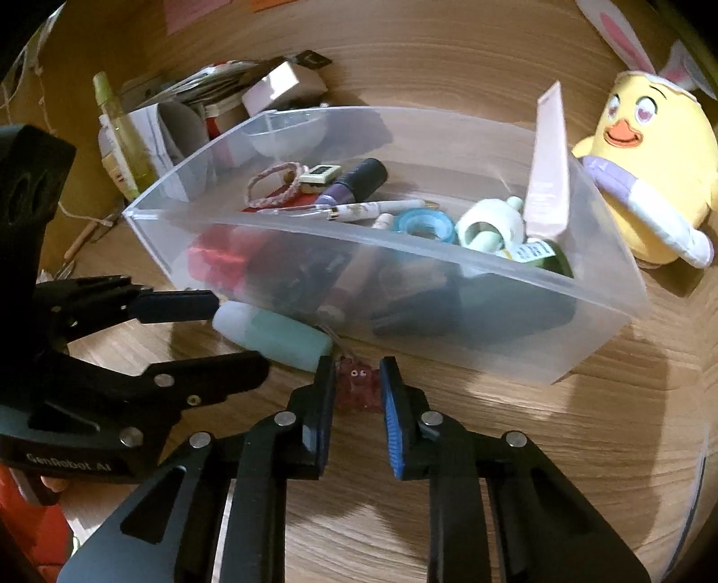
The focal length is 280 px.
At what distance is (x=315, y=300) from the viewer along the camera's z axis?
12.5 cm

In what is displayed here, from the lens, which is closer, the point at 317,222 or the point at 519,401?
the point at 317,222

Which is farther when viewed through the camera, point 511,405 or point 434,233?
point 434,233

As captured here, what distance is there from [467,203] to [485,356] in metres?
0.148

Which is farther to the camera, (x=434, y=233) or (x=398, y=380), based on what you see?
(x=434, y=233)

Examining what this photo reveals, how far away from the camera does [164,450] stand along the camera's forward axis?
11.0 cm

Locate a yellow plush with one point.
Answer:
[646, 180]

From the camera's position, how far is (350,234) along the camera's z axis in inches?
3.22

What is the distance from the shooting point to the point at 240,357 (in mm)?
107

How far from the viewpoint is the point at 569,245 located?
0.411 ft

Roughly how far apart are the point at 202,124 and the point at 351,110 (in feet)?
0.608

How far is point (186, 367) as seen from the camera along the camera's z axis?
0.088 meters

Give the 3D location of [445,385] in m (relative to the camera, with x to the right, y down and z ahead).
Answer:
(0.044, 0.042, 0.124)

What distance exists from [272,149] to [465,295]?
0.233 metres

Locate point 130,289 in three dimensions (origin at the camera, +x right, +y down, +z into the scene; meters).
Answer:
(-0.128, -0.005, 0.121)

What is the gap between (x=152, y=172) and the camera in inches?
10.43

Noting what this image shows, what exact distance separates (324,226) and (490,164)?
0.559 feet

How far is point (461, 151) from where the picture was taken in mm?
182
